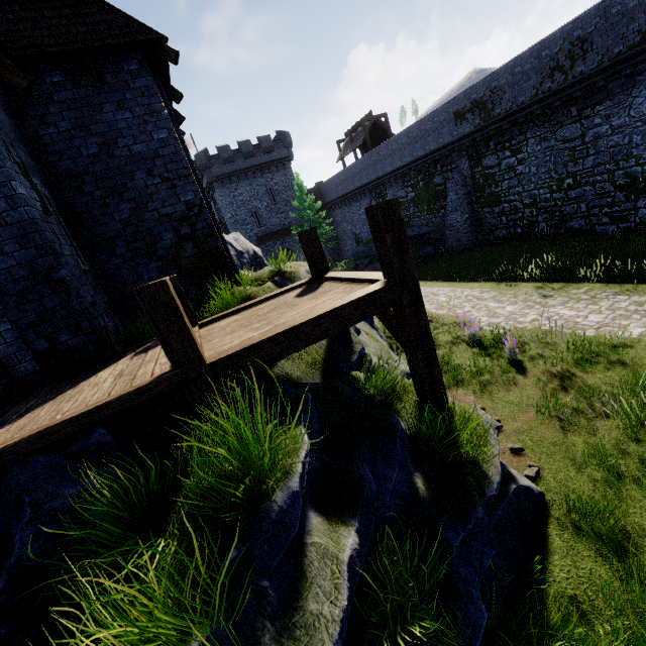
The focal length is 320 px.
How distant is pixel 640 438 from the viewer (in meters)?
5.48

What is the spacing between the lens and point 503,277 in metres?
15.9

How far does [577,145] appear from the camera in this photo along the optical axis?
17344 mm

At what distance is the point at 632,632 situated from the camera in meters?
3.45

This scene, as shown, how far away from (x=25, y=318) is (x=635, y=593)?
8.92 m

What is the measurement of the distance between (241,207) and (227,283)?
33707mm

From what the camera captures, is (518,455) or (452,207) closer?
(518,455)

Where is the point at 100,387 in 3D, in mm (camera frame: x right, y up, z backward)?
(-2780, -801, -4035)

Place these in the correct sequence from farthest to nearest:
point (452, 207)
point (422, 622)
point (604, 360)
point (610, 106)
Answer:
point (452, 207) > point (610, 106) > point (604, 360) > point (422, 622)

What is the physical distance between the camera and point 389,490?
3.65 meters

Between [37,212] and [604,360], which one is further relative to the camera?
[604,360]

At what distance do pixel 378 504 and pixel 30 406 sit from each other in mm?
4638

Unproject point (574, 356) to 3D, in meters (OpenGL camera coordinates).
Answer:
(6.29, -0.84, -8.07)

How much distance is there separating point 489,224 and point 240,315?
2373 cm

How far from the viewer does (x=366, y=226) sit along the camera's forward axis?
38.9 meters

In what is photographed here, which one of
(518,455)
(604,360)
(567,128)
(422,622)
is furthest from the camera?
(567,128)

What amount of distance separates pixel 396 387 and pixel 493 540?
7.71 feet

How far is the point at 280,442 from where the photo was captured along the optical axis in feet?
9.23

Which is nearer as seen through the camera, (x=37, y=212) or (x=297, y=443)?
(x=297, y=443)

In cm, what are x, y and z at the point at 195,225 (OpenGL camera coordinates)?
(-335, 256, -848)

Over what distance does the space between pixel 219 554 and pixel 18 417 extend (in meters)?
3.47

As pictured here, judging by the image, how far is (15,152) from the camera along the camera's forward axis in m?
5.30

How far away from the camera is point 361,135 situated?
1321 inches
